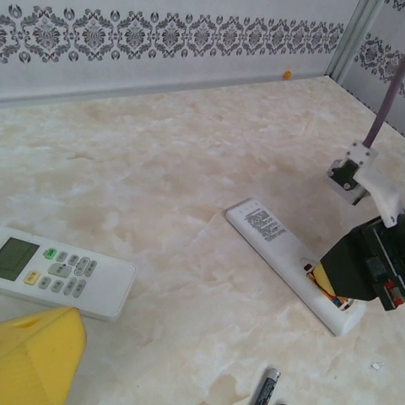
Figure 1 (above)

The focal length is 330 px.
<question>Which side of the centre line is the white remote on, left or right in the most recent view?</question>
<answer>left</answer>
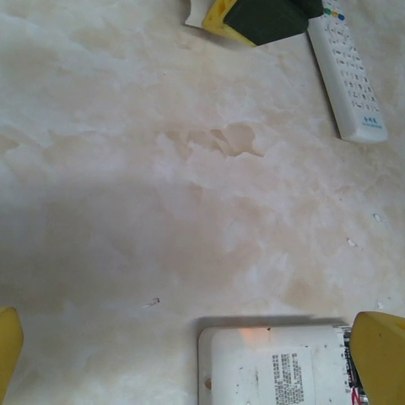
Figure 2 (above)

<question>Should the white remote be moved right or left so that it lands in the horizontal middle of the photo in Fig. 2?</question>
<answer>left</answer>
